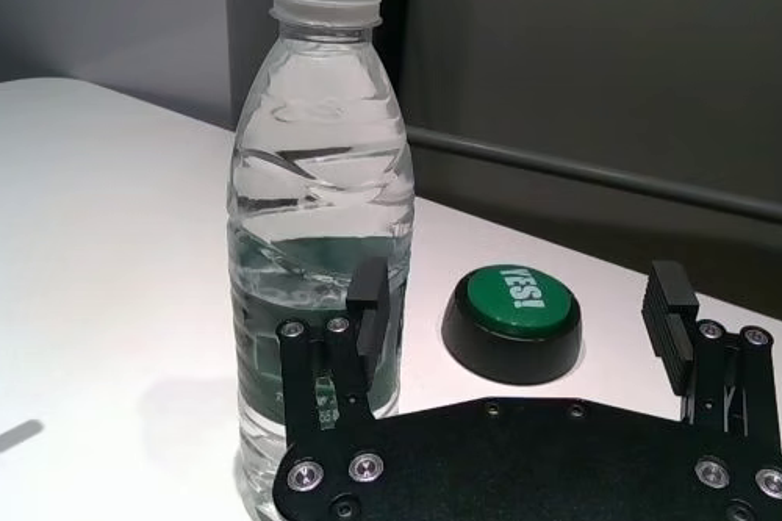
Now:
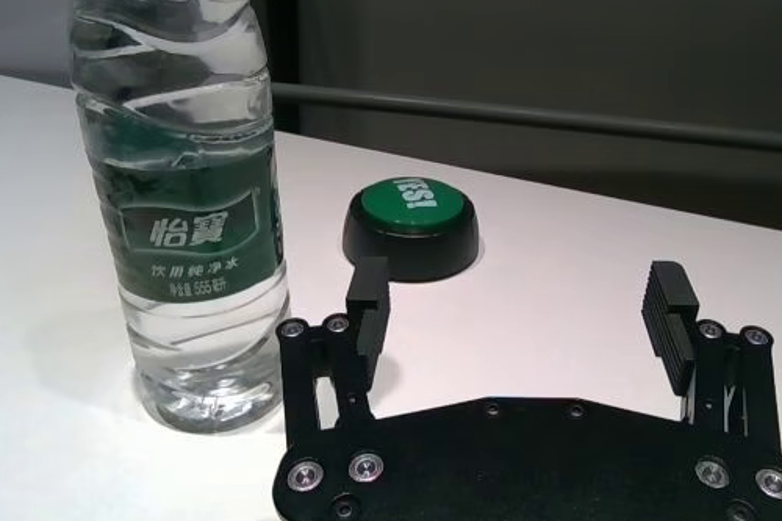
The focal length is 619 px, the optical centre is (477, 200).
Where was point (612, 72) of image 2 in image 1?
[720, 146]
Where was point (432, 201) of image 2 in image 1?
[539, 300]
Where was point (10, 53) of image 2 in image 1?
[147, 79]
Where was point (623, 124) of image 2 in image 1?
[729, 205]
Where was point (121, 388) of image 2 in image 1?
[223, 475]
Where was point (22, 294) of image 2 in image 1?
[137, 346]
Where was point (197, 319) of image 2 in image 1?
hidden
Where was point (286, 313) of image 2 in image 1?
hidden
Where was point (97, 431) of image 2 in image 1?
[194, 518]
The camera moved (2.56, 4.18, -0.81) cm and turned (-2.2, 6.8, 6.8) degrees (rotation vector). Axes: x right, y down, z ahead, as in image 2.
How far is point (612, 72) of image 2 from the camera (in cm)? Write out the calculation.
Same point in image 1: (720, 146)
Lens distortion: small
Without the rotation = (720, 146) rotated by (2.2, -6.8, -6.8) degrees = (631, 101)
Shift in y = 101 - 72 = 29 px
Pixels from centre = 101 - 200 = -99 px
Depth = (focal length * move down - pixels from centre * move ahead) / shift = (619 * 4.18 - (-99) * (-0.81)) / 29 = (2587.42 - 80.19) / 29 = 2507.23 / 29 = 86.5 cm
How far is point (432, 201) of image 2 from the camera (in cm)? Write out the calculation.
Same point in image 1: (539, 300)
Lens distortion: small
Without the rotation = (539, 300) rotated by (2.2, -6.8, -6.8) degrees = (475, 272)
Shift in y = 272 - 201 = 71 px
Pixels from centre = 272 - 200 = 72 px
Depth = (focal length * move down - pixels from centre * move ahead) / shift = (619 * 4.18 - 72 * (-0.81)) / 71 = (2587.42 - (-58.32)) / 71 = 2645.74 / 71 = 37.3 cm
